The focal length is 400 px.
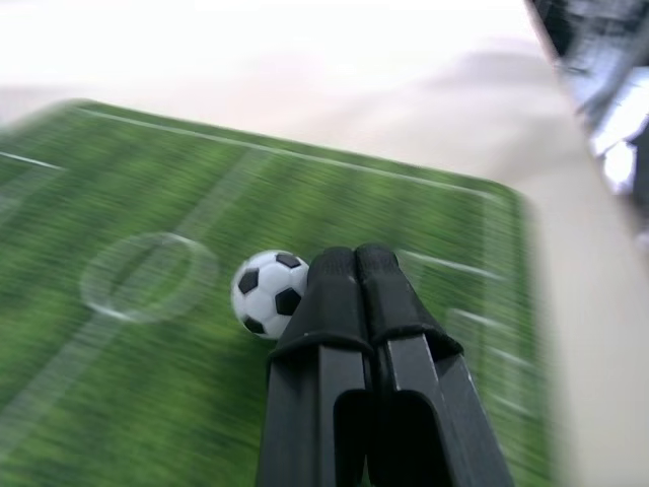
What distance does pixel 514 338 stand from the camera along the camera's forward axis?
12.0 cm

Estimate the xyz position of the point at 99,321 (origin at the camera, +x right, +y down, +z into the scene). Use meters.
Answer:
(-0.067, 0.023, 0.118)

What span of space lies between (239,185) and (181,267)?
1.88 inches

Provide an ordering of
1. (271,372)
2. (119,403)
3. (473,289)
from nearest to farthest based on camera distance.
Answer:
(271,372) < (119,403) < (473,289)

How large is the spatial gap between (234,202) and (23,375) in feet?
0.285

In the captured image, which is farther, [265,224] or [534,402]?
[265,224]

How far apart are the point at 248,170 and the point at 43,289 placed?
8.8 cm

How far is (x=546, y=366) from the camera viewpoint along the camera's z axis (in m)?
0.113

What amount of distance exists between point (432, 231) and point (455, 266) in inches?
0.69

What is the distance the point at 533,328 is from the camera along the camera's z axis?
12.2 cm

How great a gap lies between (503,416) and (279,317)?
64 mm

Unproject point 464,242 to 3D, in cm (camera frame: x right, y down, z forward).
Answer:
(5.2, -0.1, 14.7)

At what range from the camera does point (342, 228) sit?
0.493 ft

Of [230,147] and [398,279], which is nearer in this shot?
[398,279]

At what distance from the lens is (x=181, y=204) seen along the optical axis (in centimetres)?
15.7

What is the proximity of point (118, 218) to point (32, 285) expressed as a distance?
1.42 inches

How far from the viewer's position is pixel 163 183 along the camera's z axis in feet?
0.551

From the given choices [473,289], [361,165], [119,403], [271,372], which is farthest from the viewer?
[361,165]

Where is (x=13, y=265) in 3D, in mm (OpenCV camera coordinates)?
(-104, 7, 132)

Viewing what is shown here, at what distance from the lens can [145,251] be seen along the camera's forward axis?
0.454 ft

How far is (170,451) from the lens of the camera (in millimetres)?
92

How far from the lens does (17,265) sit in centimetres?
13.3

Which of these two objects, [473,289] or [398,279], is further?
[473,289]
